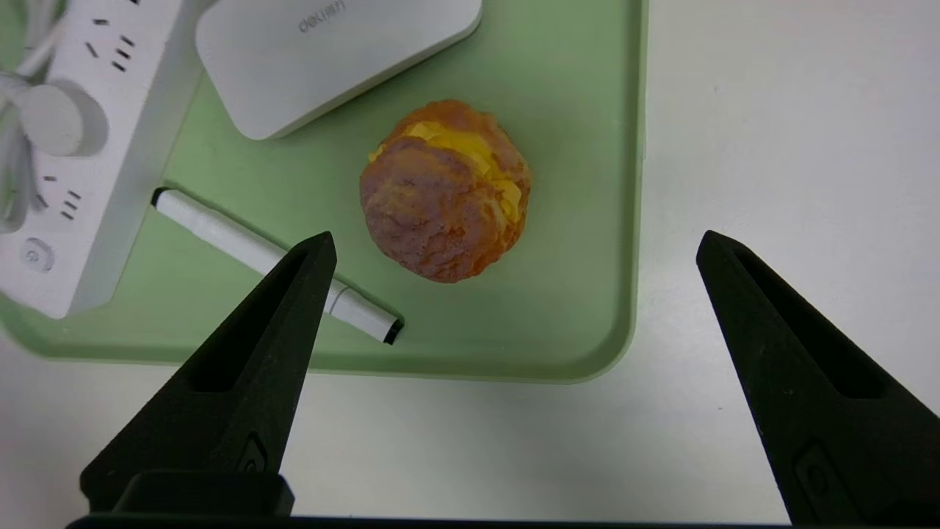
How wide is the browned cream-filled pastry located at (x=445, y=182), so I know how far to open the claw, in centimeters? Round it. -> It's about 7cm across.
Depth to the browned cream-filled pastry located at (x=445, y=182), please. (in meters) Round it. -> I'd say 0.19m.
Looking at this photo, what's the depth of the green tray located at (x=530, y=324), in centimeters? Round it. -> The depth is 25cm.
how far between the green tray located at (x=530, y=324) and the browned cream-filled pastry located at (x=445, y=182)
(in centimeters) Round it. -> 10cm
